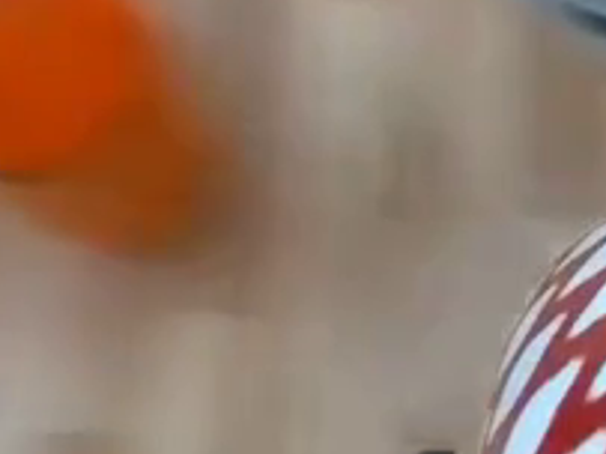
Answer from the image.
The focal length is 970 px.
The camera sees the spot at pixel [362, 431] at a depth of 35.4 centimeters.
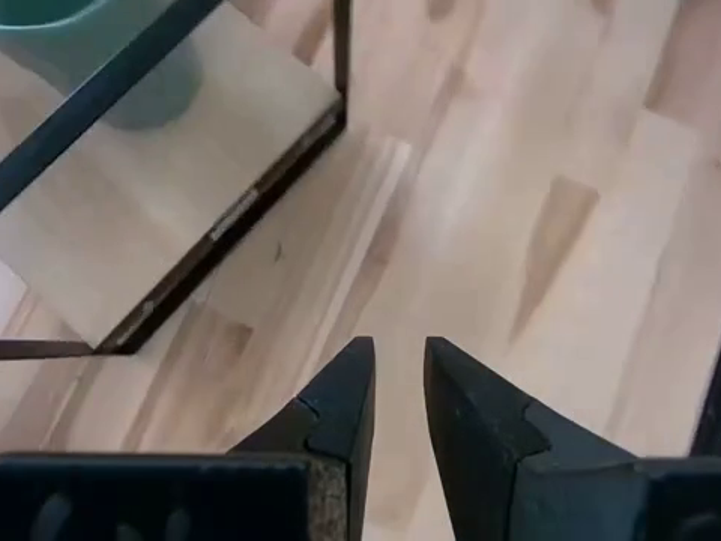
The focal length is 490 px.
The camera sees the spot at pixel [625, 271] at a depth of 31.2 centimeters.
